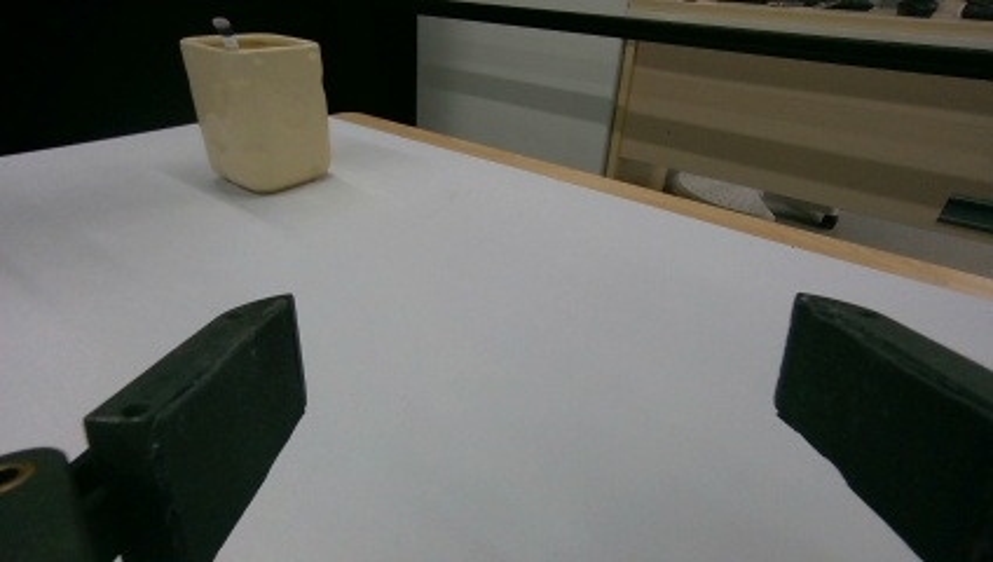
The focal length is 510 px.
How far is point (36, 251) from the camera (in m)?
0.319
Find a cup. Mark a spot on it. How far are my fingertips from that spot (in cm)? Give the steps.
Where the fingertips would meet: at (535, 319), depth ≈ 11.2 cm
Cup: at (256, 90), depth ≈ 37.1 cm
Ahead = object depth - fingertip depth = 37.1 - 11.2 = 25.9 cm
Right of the fingertips ≈ -18.4 cm
Down from the fingertips ≈ -15.0 cm
Straight-line distance = √(ahead² + right² + down²) = √(25.9² + (-18.4)² + (-15.0)²) = 35.1 cm
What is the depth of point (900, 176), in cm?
116.9
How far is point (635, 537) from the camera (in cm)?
17.5
